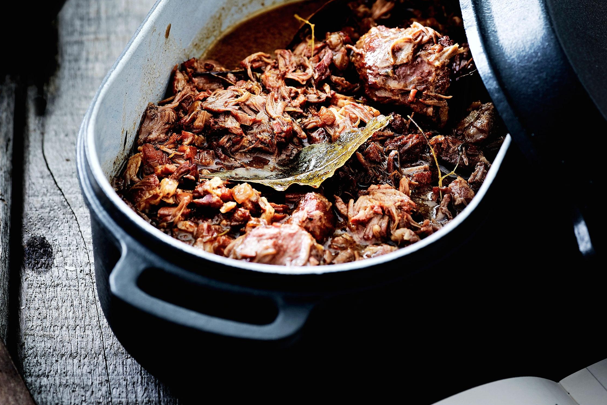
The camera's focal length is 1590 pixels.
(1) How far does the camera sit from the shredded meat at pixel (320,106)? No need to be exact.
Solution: 0.86 metres.
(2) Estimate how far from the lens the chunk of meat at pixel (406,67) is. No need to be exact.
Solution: 0.86 metres.
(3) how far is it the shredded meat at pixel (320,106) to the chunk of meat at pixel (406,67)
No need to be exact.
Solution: 0.05 metres.
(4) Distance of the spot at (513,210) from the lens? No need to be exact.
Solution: 0.77 metres.
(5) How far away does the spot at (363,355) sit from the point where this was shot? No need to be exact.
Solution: 0.76 metres.
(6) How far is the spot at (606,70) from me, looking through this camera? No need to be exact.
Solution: 0.77 metres.
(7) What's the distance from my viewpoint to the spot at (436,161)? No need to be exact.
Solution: 0.83 metres.
